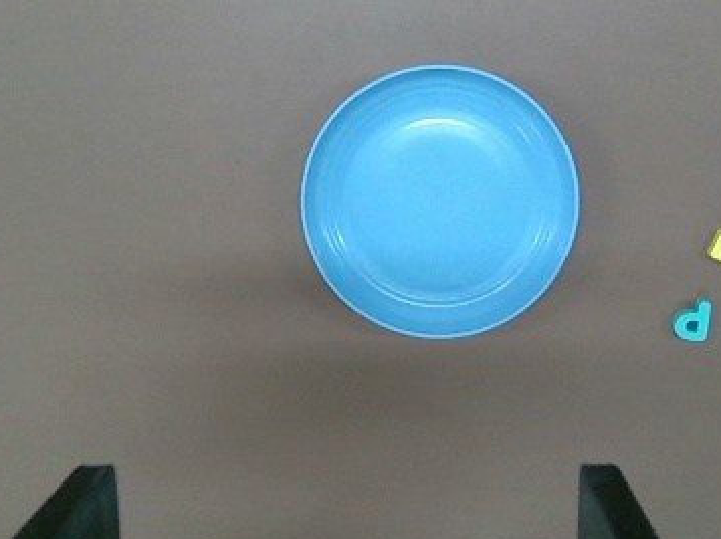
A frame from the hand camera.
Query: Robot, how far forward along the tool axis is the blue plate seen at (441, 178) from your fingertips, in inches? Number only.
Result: 16.2
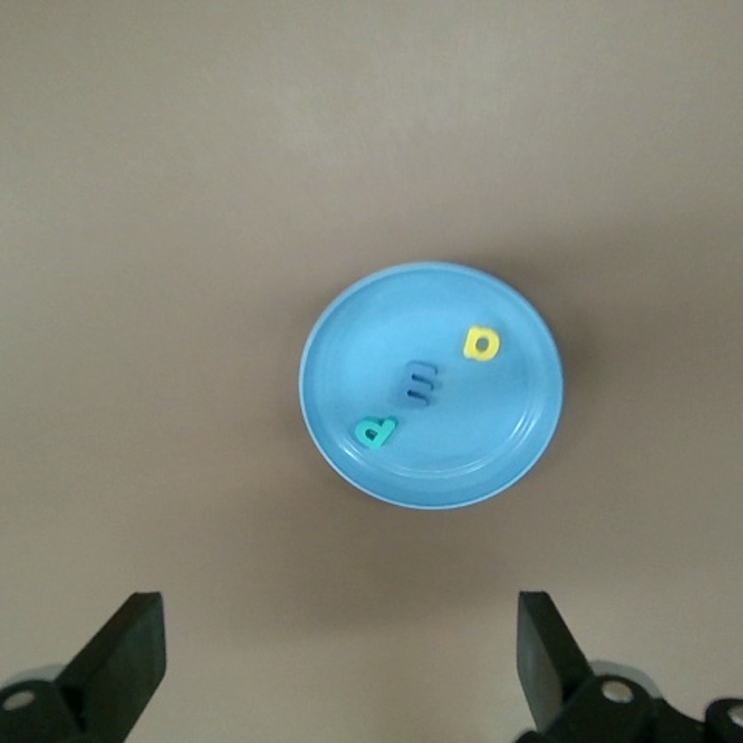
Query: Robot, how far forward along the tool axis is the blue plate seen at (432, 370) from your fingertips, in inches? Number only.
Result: 11.8
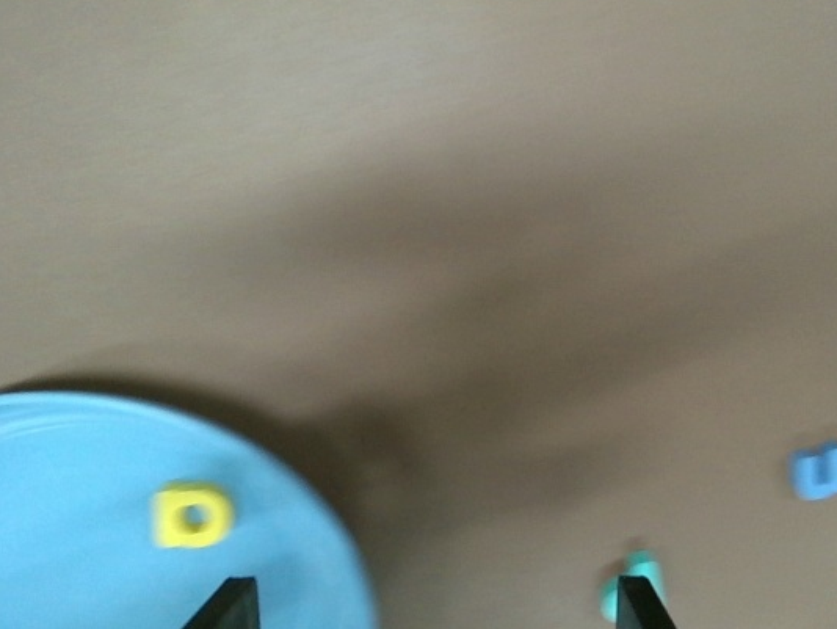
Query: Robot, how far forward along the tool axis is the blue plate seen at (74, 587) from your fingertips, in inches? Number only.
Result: 2.5
